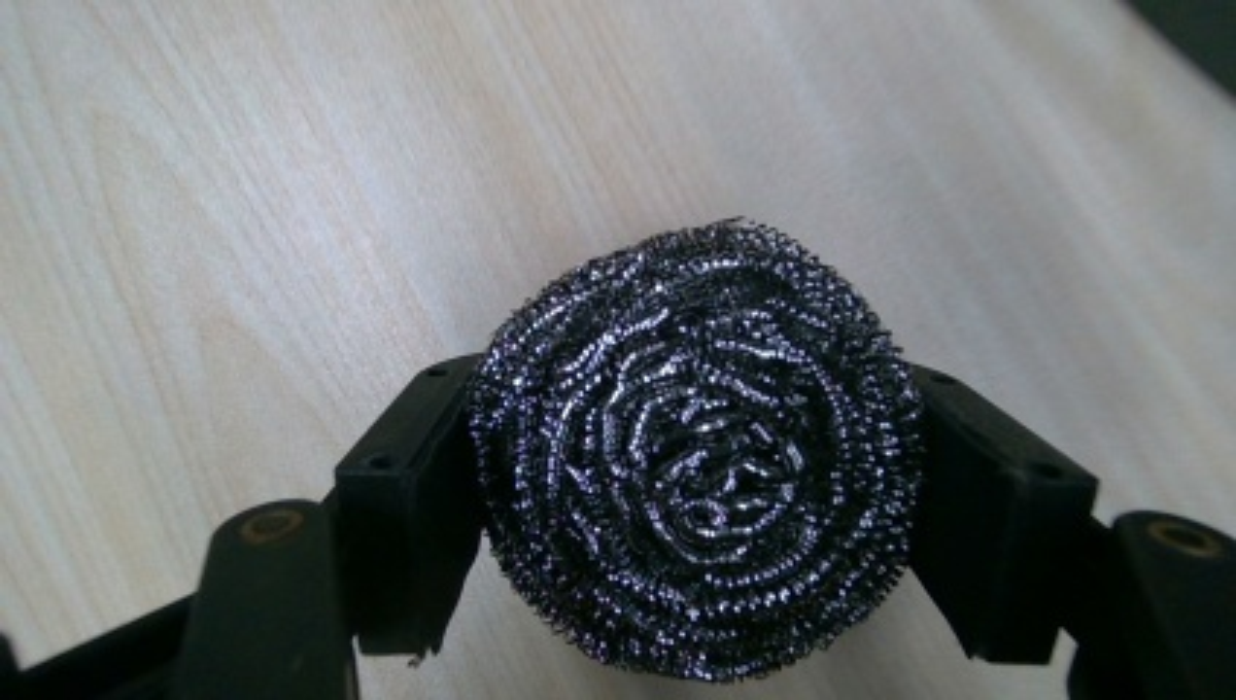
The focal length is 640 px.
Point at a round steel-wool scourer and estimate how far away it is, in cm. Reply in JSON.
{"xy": [692, 401], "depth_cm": 7.2}
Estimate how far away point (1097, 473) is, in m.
0.111
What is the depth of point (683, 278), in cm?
7.3
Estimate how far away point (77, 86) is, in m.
0.119
